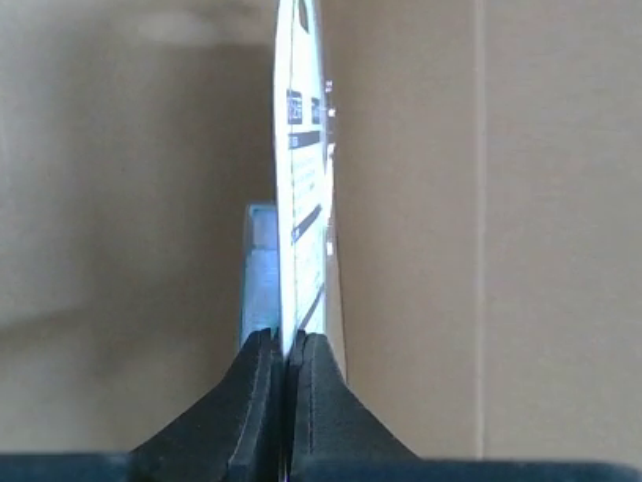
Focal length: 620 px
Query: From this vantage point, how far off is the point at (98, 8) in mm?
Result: 157 millimeters
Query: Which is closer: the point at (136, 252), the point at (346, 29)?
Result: the point at (136, 252)
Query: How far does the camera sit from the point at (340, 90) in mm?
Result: 203 millimeters
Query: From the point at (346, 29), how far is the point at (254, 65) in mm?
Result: 33 millimeters
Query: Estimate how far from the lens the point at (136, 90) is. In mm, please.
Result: 166 millimeters
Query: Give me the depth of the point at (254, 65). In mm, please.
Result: 189 millimeters
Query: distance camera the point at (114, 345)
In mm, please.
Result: 171 millimeters
